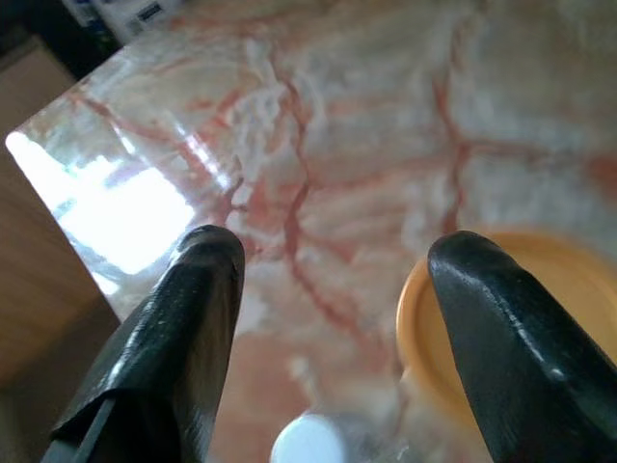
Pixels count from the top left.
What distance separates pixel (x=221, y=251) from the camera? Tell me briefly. From where the picture was taken, pixel (x=221, y=251) is about 87 millimeters away.
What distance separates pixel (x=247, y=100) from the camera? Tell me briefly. From where the picture was taken, pixel (x=247, y=100) is about 488 millimeters away.
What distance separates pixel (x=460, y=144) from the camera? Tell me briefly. From where the picture was taken, pixel (x=460, y=144) is about 358 millimeters away.
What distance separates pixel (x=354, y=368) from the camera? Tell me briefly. From where the picture was taken, pixel (x=354, y=368) is about 273 millimeters away.
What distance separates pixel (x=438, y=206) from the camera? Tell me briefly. From where the picture was taken, pixel (x=438, y=206) is about 327 millimeters away.
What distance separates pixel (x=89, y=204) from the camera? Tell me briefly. From where the picture was taken, pixel (x=89, y=204) is about 470 millimeters away.
